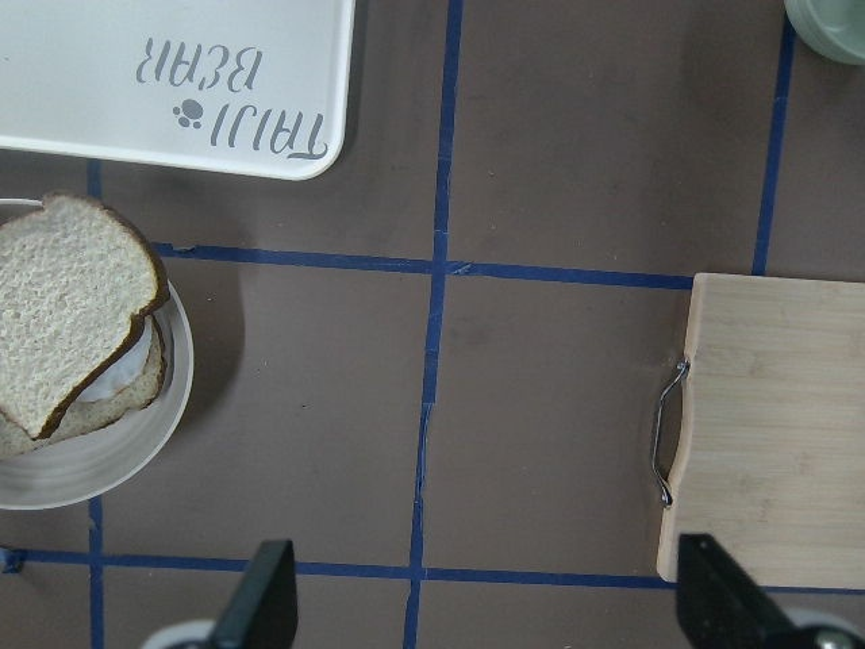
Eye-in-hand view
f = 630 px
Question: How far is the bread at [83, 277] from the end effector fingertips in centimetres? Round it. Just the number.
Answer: 31

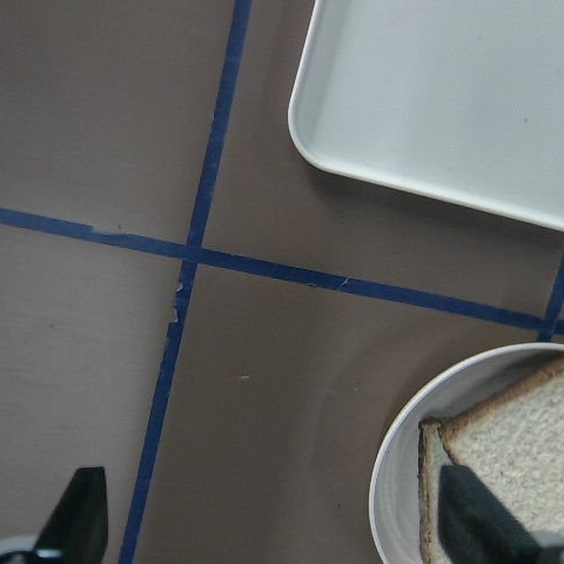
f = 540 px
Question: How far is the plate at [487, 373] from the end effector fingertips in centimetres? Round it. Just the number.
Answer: 25

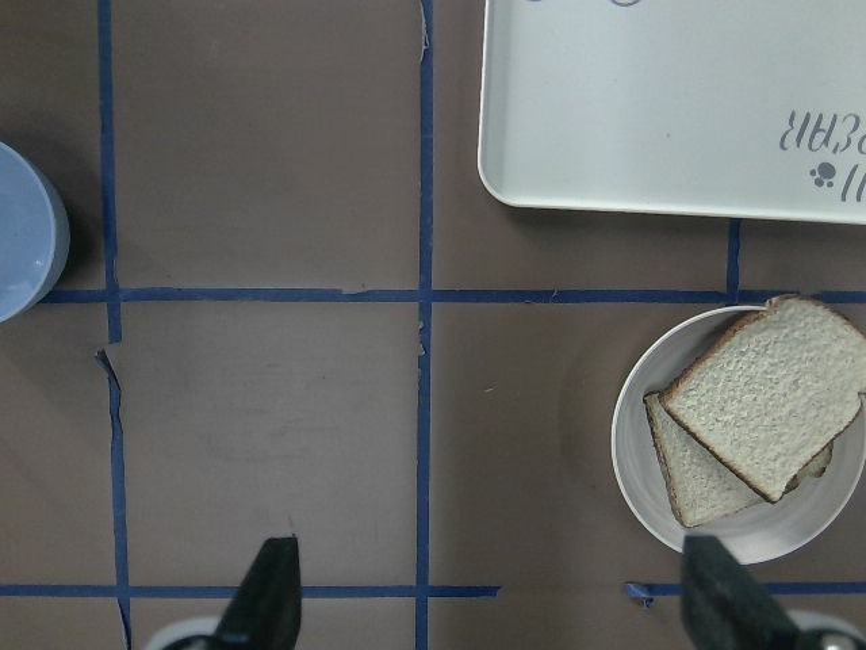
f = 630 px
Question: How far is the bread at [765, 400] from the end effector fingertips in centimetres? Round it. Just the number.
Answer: 38

